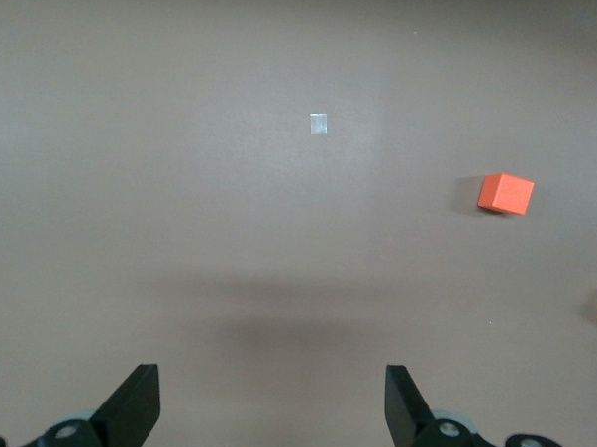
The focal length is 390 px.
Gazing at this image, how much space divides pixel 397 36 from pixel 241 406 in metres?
0.620

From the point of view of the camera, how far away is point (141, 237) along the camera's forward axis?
585mm

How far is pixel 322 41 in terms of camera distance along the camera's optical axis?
1.856 ft

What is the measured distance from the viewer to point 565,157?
22.93 inches

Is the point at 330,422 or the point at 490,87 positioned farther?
the point at 330,422

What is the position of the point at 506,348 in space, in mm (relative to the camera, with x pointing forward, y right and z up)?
(605, 332, -200)

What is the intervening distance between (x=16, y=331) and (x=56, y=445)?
636 millimetres

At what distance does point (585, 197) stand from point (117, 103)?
727 mm

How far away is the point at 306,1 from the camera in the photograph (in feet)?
1.841

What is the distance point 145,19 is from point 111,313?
44.8cm

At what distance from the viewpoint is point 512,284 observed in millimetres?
597

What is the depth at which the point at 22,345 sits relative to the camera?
0.596 metres

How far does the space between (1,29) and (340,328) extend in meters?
0.672

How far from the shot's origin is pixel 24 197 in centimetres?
57.9

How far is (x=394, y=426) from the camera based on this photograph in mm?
131

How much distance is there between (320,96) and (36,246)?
491mm

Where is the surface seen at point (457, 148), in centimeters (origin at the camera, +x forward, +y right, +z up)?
(58.0, 24.1, 11.3)

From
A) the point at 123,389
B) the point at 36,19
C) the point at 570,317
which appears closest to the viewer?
the point at 123,389

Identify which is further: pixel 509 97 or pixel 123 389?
pixel 509 97

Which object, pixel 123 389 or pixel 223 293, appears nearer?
pixel 123 389

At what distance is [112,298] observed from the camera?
592mm

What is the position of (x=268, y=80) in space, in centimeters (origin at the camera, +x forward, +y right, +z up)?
(56.9, -4.4, 21.2)

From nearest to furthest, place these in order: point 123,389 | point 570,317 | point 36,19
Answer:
point 123,389 < point 36,19 < point 570,317
